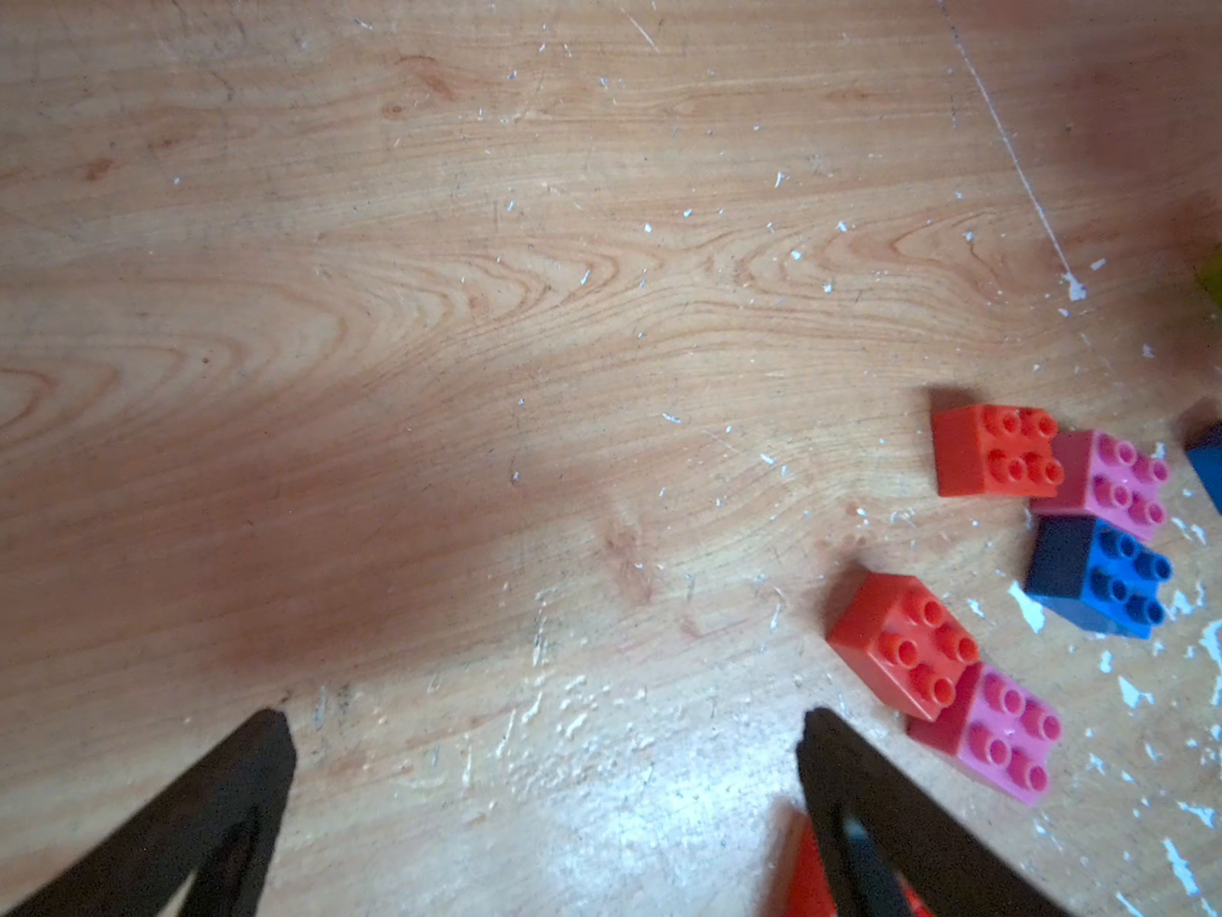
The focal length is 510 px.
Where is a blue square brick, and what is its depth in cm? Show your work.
Pixel: (1095, 575)
Edges: (1088, 630), (1112, 525)
Span in pixels = sqrt((1112 - 1088)**2 + (630 - 525)**2) = 108 px
Physical span ~ 3.8 cm
Depth = focal length * physical span / span in pixels = 510 * 3.8 / 108 = 17.9 cm
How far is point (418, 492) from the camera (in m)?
0.165
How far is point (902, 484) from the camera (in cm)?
19.9
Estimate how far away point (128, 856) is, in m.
0.063
